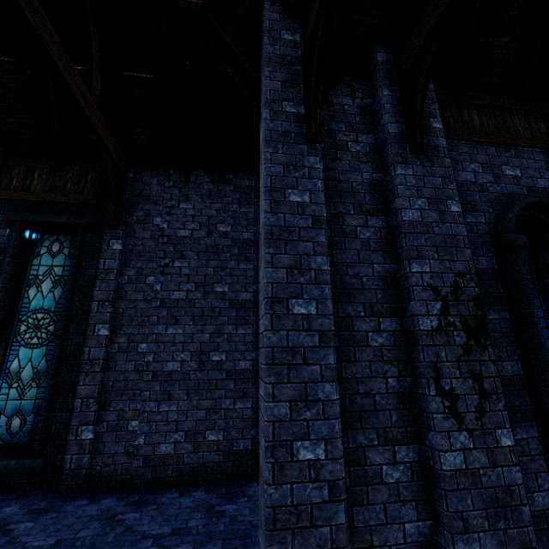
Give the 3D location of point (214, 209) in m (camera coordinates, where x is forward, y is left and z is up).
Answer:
(7.03, 1.55, 1.66)

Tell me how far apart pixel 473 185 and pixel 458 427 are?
3.68m

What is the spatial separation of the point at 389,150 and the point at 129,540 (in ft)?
21.7

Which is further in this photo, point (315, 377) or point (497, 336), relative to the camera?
point (497, 336)

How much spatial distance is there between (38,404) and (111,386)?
166cm

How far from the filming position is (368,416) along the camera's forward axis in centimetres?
328

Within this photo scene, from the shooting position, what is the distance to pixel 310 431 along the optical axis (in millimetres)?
2881

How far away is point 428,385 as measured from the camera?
127 inches

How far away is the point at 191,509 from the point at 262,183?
5289mm

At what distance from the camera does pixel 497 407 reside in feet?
10.6

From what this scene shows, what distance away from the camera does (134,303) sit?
6.12 meters

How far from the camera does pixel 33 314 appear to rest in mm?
6180

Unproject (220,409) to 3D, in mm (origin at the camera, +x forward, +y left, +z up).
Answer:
(5773, 1128, -2842)

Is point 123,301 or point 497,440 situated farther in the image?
point 123,301

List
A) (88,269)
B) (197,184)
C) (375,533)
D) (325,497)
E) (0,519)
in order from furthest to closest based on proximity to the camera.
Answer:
(197,184) > (88,269) > (0,519) > (375,533) > (325,497)

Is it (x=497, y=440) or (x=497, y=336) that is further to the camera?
(x=497, y=336)

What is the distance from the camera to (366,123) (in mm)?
4570

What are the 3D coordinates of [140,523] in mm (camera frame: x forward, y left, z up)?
(4082, 1996, -3706)

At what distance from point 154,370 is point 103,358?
106cm

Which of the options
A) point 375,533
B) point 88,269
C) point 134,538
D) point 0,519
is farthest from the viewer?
point 88,269

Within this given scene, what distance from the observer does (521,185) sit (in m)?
4.66

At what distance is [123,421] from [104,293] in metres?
2.67

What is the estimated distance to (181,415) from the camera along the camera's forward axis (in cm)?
564
